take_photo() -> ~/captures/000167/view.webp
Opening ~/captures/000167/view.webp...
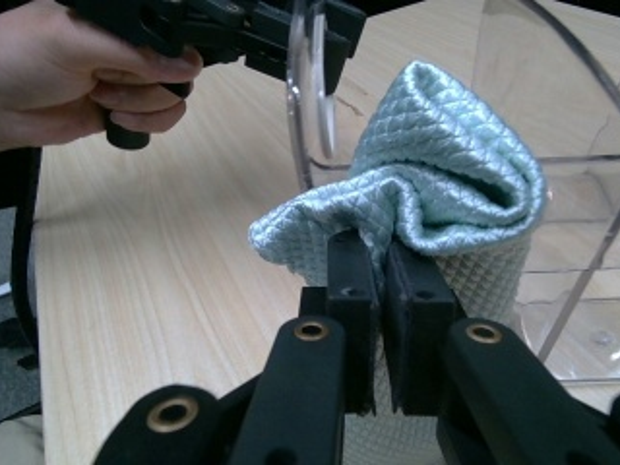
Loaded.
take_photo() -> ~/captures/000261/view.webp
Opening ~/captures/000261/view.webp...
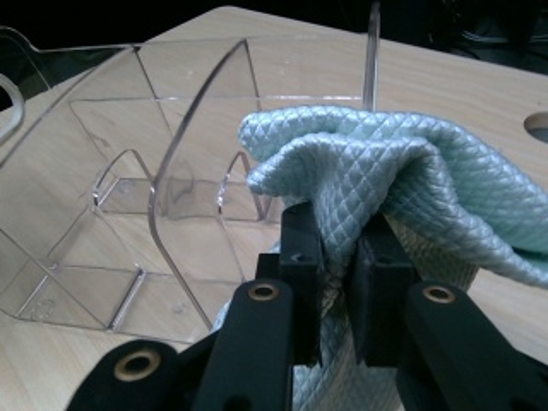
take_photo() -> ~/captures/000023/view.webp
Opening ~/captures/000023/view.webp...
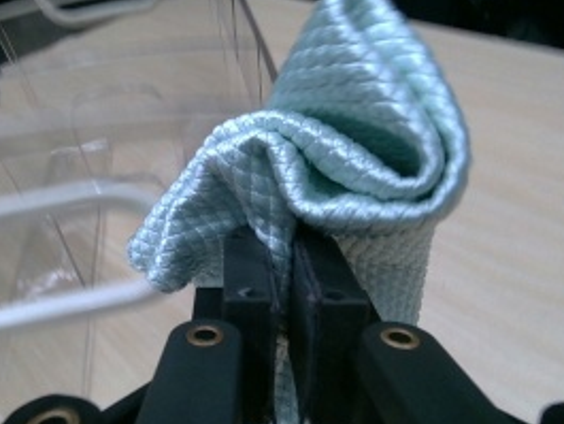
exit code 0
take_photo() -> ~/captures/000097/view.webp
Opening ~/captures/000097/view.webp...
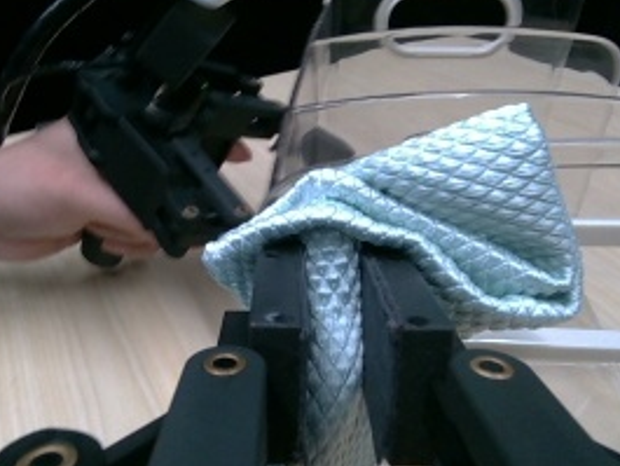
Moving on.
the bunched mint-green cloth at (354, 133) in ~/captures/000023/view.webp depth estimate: 89mm
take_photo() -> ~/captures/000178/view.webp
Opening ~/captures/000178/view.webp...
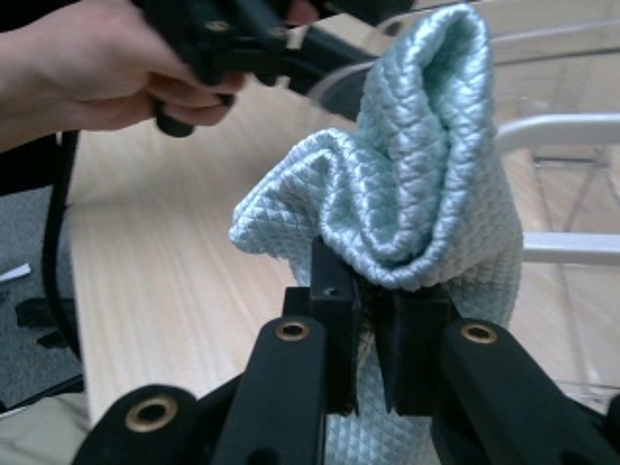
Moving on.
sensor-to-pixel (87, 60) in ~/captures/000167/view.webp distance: 187mm
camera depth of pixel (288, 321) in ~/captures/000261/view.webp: 62mm
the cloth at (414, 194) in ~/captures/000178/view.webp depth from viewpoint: 75mm
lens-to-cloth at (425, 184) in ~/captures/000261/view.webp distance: 84mm
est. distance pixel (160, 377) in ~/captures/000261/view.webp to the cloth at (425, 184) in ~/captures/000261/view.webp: 67mm
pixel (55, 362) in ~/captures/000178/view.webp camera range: 997mm
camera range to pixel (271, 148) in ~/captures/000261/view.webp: 96mm
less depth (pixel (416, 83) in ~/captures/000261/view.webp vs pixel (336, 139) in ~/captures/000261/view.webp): pixel (336, 139) in ~/captures/000261/view.webp
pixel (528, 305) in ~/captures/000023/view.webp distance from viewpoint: 230mm
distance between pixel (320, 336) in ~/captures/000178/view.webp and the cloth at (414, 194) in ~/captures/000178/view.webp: 30mm
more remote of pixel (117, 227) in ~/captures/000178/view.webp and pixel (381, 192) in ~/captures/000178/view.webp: pixel (117, 227) in ~/captures/000178/view.webp
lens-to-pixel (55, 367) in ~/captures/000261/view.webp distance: 238mm
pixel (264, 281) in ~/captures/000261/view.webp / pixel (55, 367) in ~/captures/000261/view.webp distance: 231mm
